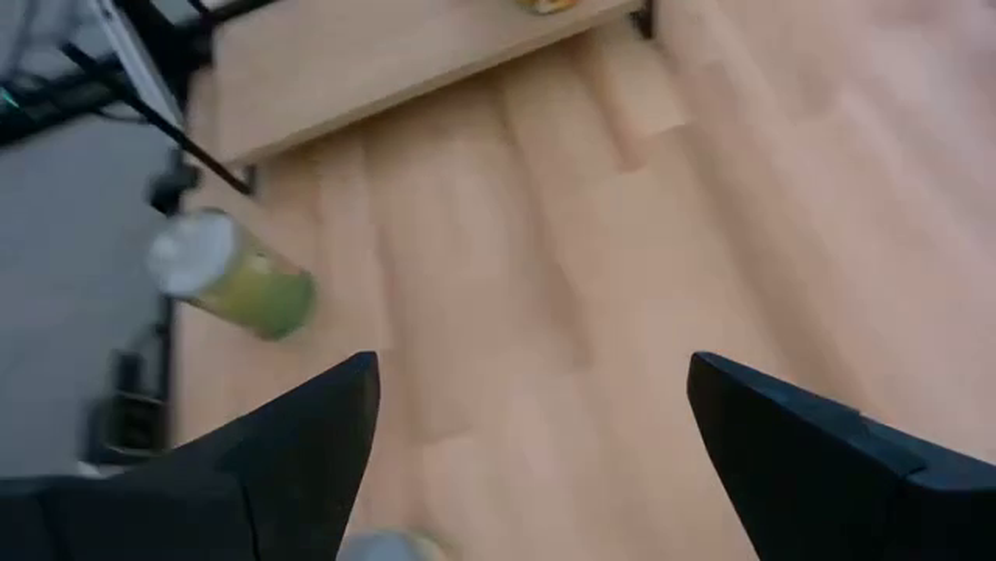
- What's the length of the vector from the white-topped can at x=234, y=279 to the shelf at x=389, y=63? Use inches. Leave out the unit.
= 9.2
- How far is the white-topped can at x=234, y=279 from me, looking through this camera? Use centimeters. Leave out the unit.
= 34.3
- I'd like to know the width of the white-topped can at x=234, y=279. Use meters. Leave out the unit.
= 0.062
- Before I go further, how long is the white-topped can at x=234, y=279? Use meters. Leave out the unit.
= 0.119
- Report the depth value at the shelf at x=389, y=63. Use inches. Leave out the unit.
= 17.6
